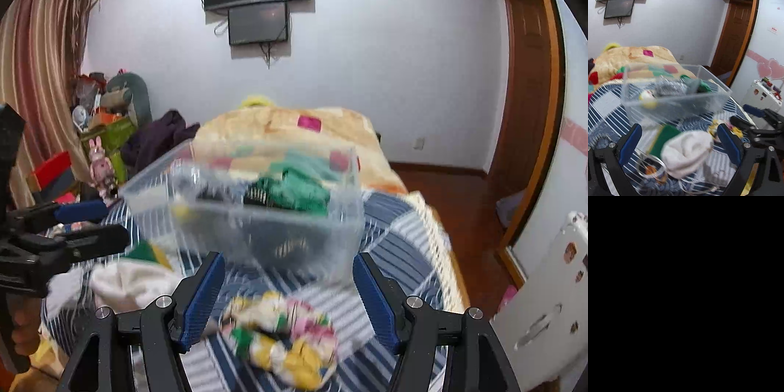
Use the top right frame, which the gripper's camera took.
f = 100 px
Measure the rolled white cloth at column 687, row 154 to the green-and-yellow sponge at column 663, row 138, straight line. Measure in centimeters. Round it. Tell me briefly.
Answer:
~5 cm
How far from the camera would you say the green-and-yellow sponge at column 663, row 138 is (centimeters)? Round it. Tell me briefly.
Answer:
That's 15 cm.
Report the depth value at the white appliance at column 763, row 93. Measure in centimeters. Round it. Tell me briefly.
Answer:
Close to 63 cm.
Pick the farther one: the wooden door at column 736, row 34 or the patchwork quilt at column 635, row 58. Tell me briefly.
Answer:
The wooden door, I'd say.
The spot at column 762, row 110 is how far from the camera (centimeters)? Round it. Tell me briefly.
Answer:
Estimated at 17 cm.
